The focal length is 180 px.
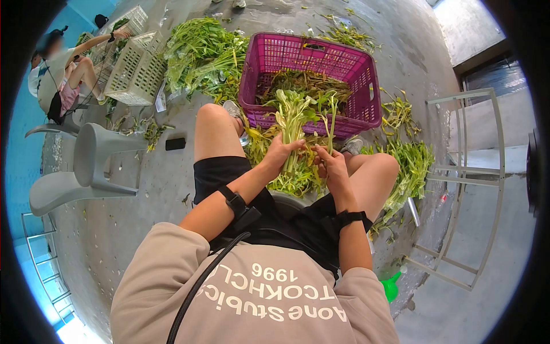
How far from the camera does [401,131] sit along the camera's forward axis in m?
1.036

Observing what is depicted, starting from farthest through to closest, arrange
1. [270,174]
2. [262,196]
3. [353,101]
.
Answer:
[353,101] → [262,196] → [270,174]

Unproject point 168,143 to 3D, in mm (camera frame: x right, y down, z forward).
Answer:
(-682, -194, 990)

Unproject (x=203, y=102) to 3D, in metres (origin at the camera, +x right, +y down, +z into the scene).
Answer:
(-0.437, -0.442, 0.983)

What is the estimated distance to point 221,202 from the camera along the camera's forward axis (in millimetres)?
378

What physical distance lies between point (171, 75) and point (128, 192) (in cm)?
87.1

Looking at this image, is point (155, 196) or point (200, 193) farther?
point (155, 196)

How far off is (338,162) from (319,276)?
27.5cm

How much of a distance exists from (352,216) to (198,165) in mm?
418

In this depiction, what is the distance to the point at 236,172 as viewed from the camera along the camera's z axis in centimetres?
45.6

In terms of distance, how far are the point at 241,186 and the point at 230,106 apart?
69.9 centimetres

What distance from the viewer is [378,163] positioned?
45.9 centimetres

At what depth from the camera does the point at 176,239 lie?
286 mm

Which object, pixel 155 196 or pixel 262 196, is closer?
pixel 262 196

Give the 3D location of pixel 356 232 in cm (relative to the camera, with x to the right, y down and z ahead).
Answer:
(20.2, 14.4, 37.4)

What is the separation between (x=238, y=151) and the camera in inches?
18.82

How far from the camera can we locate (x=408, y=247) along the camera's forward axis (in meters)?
1.019

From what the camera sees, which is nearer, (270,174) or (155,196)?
(270,174)

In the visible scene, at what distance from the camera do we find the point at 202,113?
0.441 m

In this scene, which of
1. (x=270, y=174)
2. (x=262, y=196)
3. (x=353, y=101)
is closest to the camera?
(x=270, y=174)

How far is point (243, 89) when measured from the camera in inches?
24.81

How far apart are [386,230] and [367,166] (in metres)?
0.857

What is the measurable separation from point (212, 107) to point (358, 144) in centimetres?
85.2
